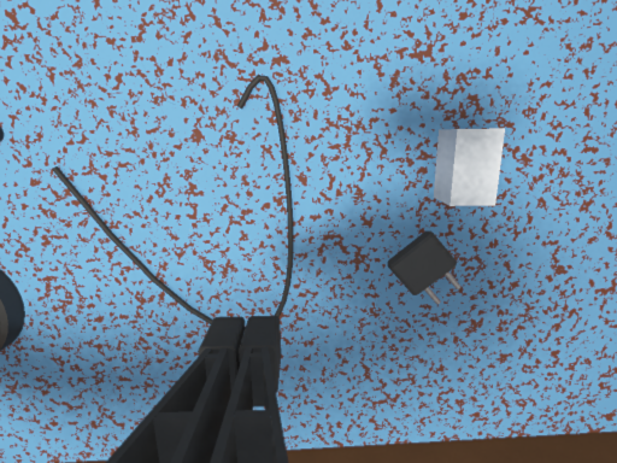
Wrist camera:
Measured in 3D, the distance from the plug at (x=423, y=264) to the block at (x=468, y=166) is 3.0 inches.
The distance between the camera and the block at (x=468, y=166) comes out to 8.8 inches.
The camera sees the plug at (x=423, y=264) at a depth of 10.3 inches.
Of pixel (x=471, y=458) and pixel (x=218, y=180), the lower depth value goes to pixel (x=218, y=180).
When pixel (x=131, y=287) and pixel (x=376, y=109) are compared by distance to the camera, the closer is pixel (x=376, y=109).
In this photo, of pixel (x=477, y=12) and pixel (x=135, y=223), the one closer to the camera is pixel (x=477, y=12).
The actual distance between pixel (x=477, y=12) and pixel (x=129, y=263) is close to 11.9 inches.
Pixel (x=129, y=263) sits 11.0 inches from the camera.
